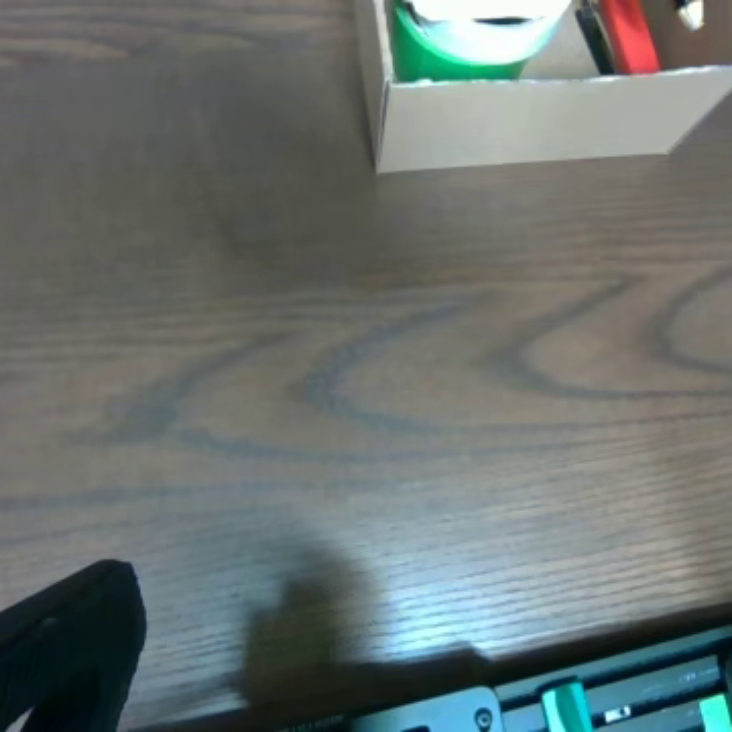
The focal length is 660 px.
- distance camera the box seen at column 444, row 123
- ~34.2 centimeters
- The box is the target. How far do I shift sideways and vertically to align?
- Right by 0.0 centimeters / up by 3.5 centimeters
